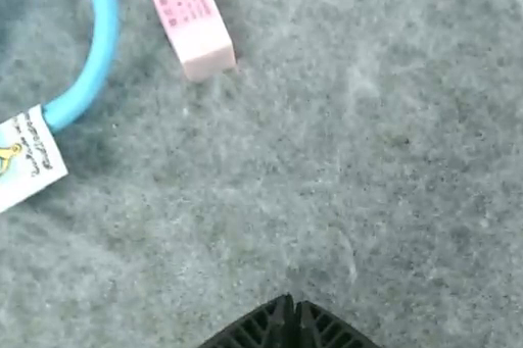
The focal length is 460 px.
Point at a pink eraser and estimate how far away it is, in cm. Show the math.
Pixel: (192, 34)
Edge pixels: (169, 40), (220, 18)
Size in the image = √((220 − 169)² + (40 − 18)²) = 56 px
True size ≈ 1.6 cm
Depth = focal length × true size / size in the image = 460 × 1.6 / 56 = 13.1 cm
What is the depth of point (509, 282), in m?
0.14
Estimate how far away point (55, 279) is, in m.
0.13
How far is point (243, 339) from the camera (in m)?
0.11
